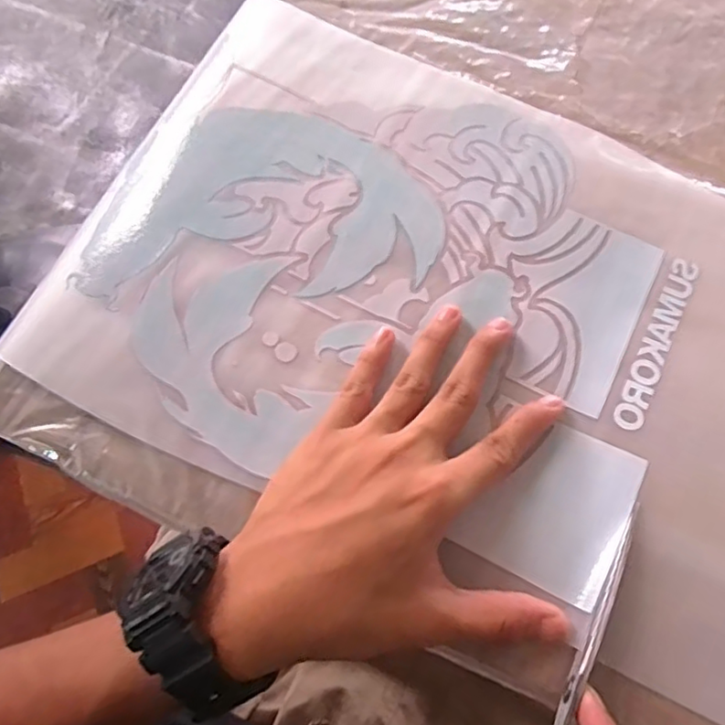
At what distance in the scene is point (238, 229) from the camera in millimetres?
338

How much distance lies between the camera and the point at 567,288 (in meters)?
0.313

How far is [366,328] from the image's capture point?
316 mm

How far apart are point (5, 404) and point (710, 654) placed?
0.355 m

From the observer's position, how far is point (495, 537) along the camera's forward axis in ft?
0.886

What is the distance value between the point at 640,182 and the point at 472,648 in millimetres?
264

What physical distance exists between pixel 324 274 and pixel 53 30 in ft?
5.121

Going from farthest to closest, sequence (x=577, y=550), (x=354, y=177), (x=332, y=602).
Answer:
(x=354, y=177) → (x=577, y=550) → (x=332, y=602)

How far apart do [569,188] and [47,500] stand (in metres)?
1.091

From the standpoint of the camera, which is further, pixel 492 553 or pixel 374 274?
pixel 374 274

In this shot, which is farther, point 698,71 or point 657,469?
point 698,71

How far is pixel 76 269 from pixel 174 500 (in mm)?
143

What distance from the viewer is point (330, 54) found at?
0.375 m

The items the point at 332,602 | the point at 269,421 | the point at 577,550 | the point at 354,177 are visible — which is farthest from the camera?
the point at 354,177

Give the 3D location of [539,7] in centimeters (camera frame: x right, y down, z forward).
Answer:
(12.0, -23.9, 37.8)

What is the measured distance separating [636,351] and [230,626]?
0.753ft

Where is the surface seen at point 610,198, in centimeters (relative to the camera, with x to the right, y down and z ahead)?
(14.4, -9.5, 32.5)

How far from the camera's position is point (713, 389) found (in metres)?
0.287

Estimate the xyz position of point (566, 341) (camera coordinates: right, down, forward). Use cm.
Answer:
(10.9, -1.2, 30.4)

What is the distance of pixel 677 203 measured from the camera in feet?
1.052

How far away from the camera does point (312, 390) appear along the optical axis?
30.6cm

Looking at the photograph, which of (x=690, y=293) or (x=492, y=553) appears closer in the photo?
(x=492, y=553)

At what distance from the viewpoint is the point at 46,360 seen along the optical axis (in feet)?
1.059
